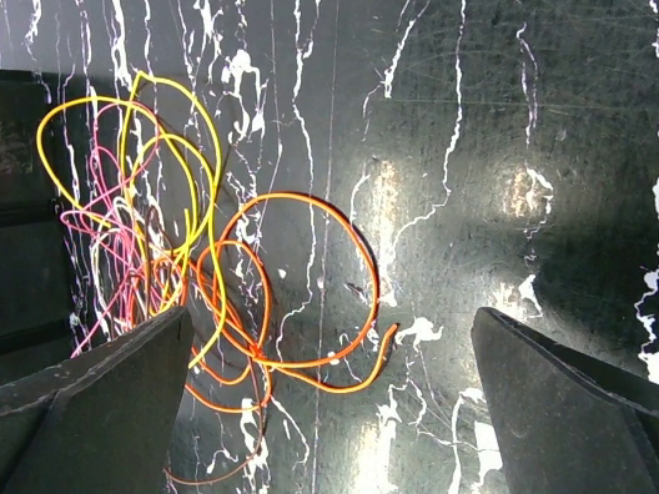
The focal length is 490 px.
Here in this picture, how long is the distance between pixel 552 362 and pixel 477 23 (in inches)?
4.30

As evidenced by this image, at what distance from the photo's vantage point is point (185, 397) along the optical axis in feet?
1.132

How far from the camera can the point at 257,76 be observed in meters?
0.230

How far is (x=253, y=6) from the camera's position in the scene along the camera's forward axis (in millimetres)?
223

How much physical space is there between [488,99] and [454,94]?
0.012m

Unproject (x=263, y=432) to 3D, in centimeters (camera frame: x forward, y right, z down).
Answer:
(28.1, -3.8, 10.7)

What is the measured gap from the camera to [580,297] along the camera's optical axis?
14.5 centimetres

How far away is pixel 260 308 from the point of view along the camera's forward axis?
0.261m

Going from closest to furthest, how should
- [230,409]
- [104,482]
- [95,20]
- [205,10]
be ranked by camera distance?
[104,482]
[205,10]
[230,409]
[95,20]

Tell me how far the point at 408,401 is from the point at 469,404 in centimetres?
2.9

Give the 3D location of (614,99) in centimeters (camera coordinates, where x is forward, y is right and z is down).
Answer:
(13.0, 7.7, -4.0)

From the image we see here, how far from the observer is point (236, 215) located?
26.0cm

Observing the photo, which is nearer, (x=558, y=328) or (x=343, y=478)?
(x=558, y=328)

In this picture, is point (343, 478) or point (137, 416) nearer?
point (137, 416)

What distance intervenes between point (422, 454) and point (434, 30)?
16.3 centimetres

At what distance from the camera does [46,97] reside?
426 millimetres

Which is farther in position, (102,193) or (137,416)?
(102,193)

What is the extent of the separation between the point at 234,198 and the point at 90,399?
0.588 feet

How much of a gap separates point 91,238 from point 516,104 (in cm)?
37.0

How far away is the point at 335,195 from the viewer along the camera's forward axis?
208 mm

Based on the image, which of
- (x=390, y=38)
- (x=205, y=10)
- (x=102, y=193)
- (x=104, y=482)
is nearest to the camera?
(x=104, y=482)

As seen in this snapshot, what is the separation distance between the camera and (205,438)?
334 mm

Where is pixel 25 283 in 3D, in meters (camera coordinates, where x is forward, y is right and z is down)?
(0.451, -0.280, 0.034)
